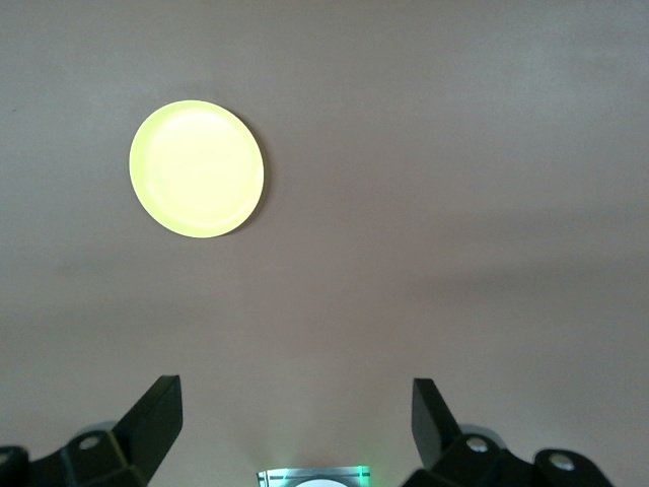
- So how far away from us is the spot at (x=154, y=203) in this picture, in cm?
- The spot at (x=154, y=203) sits 55.1cm from the camera.
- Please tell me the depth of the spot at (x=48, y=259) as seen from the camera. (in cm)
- Measured from the camera, the spot at (x=48, y=259) is 58.9cm away.
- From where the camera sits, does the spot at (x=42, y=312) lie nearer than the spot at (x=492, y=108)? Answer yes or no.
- No
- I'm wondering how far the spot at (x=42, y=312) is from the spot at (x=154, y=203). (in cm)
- Measured point to point, the spot at (x=154, y=203) and the spot at (x=42, y=312) are 27.1cm apart.
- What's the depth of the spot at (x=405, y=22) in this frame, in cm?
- The spot at (x=405, y=22) sits 49.6cm from the camera.
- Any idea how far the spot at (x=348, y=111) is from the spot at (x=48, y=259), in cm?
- The spot at (x=48, y=259) lies at a distance from the spot at (x=348, y=111) of about 49.8cm.
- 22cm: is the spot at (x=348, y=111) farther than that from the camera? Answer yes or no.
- Yes
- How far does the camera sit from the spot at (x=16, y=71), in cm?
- The spot at (x=16, y=71) has a depth from the camera of 52.2cm.
